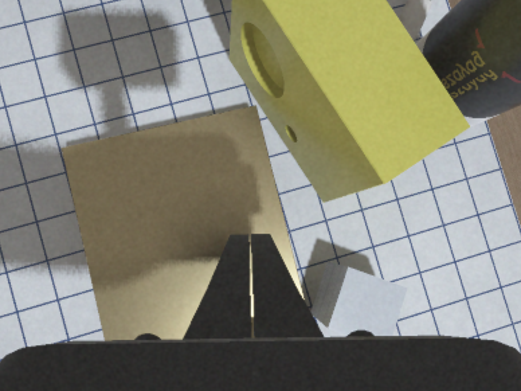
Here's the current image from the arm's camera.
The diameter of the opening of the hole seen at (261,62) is 4 centimeters.
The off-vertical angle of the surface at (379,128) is 90 deg.
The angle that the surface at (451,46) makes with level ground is 90 deg.
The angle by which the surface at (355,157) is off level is 90 deg.
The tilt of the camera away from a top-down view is 10 deg.
